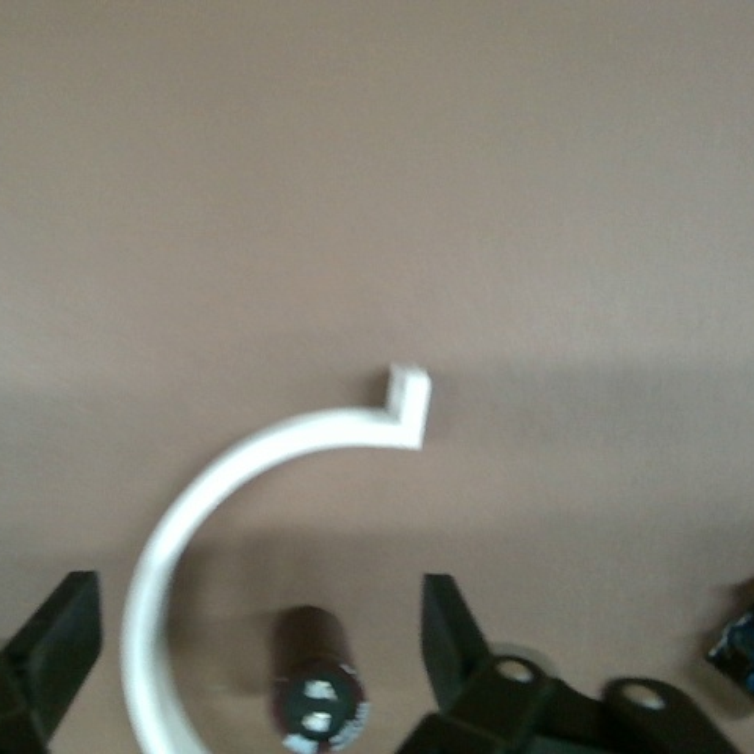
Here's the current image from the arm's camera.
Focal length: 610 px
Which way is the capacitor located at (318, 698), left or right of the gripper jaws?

My answer: right.

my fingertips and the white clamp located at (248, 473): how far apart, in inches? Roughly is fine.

My estimate: 2 in.

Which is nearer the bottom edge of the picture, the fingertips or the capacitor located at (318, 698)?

The capacitor located at (318, 698) is closer to the bottom edge than the fingertips.

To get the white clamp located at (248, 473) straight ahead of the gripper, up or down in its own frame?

You'd move up.

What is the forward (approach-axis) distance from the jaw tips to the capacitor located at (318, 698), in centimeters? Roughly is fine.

I'd say 1 cm.

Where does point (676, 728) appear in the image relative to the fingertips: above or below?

Point (676, 728) appears below the fingertips in the image.

